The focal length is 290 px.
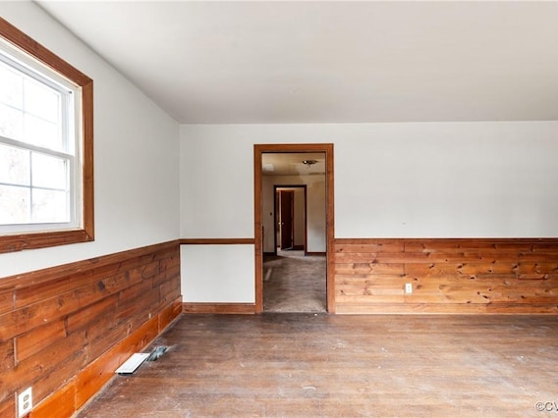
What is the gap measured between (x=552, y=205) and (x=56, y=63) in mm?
4992

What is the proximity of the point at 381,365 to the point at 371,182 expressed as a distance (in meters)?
2.03

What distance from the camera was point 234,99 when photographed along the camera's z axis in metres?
2.73

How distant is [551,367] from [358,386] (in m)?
1.58

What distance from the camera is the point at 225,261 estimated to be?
3.55 meters

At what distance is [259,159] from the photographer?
3532 mm

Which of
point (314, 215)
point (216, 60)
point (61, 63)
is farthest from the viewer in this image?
point (314, 215)

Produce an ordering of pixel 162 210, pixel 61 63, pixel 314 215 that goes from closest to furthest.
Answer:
1. pixel 61 63
2. pixel 162 210
3. pixel 314 215

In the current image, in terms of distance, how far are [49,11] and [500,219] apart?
4.52m

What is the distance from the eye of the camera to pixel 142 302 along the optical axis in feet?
8.51

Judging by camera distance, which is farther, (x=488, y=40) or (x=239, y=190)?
(x=239, y=190)

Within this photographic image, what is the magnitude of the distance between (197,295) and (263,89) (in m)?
2.51

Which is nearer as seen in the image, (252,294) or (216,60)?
(216,60)

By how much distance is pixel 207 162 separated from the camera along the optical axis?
355cm

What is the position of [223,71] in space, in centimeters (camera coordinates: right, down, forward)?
(-42, -105, 217)

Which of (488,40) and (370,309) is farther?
(370,309)

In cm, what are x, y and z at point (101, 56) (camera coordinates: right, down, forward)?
(-123, -106, 200)

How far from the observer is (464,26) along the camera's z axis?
164 centimetres

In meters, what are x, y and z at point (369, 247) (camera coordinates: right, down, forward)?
(1.11, 0.47, 3.48)

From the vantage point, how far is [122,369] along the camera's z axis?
2.17m

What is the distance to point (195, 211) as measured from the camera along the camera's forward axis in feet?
11.7

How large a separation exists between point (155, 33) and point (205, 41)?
0.96 feet

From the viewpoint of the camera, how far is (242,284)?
3.53 m
